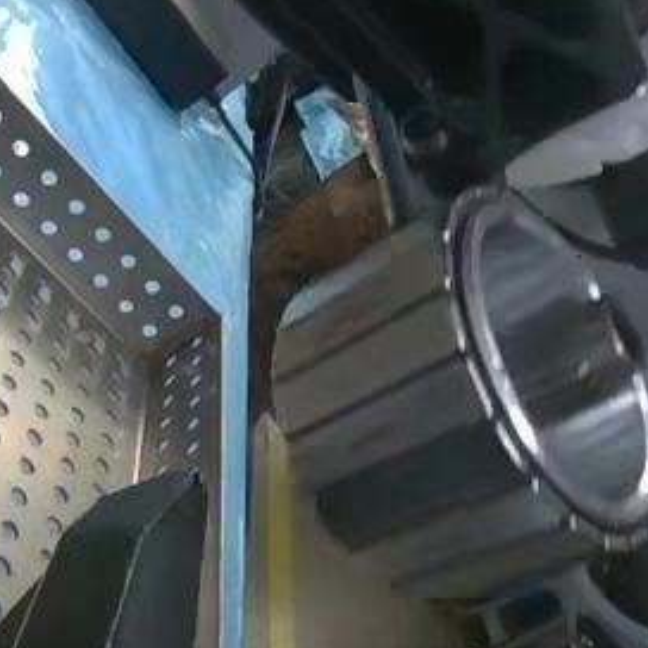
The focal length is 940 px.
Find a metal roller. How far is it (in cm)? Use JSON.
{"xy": [465, 408], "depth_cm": 7.7}
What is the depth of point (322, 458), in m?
0.083
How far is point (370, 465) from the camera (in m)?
0.082
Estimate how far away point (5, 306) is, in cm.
31.4
